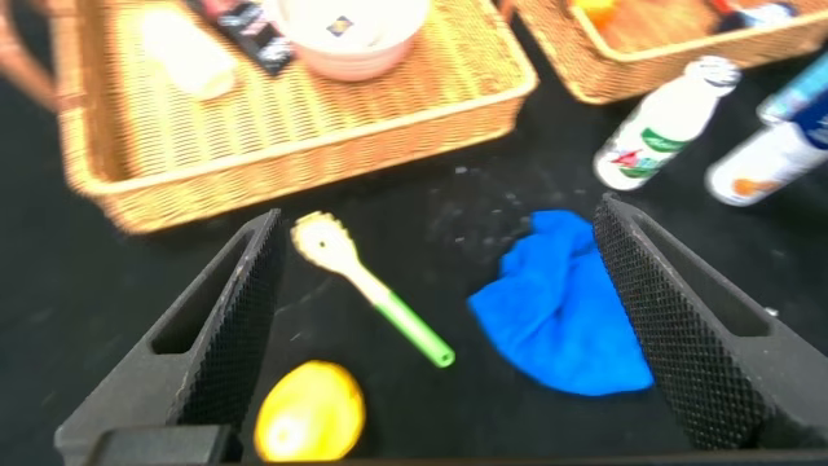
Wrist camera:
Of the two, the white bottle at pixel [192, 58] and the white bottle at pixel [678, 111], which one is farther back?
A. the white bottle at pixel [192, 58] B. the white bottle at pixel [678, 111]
A. the white bottle at pixel [192, 58]
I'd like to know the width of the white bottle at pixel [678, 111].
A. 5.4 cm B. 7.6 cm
A. 5.4 cm
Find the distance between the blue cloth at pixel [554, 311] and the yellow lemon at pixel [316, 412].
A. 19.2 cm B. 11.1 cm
A. 19.2 cm
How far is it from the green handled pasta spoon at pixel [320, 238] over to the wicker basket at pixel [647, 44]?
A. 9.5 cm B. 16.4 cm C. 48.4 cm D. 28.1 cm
C. 48.4 cm
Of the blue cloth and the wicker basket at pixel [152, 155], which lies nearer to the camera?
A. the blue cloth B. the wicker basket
A. the blue cloth
